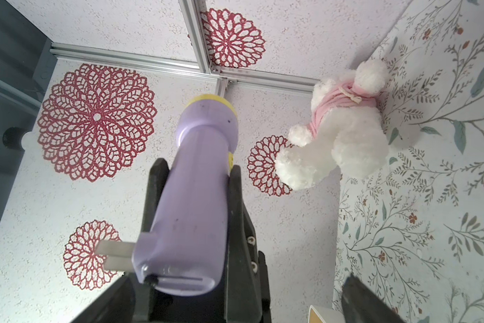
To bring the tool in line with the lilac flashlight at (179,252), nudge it left.
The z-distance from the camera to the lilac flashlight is 9.2cm.
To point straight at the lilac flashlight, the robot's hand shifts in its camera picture up.
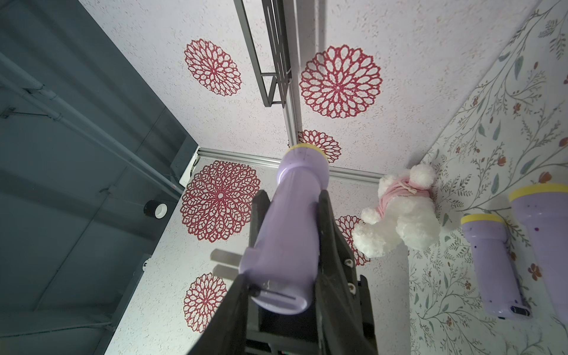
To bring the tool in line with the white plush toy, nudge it right.
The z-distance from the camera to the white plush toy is 40.6cm.
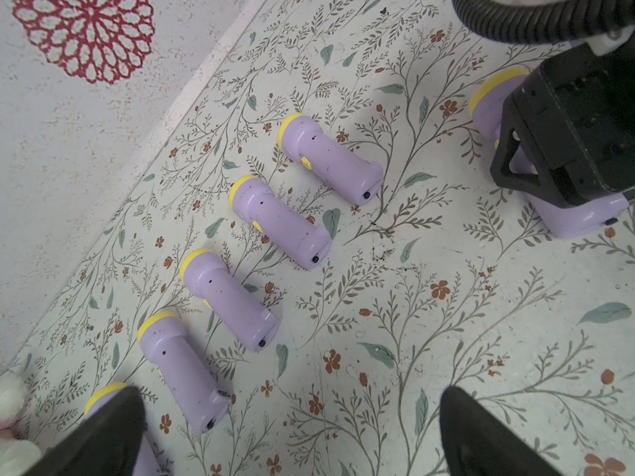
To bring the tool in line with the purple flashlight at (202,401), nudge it left.
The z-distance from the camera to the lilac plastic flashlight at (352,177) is 28.1cm.
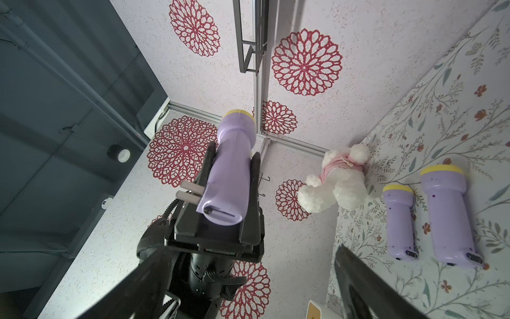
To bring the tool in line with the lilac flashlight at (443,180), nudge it right.
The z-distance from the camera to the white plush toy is 45.6cm.
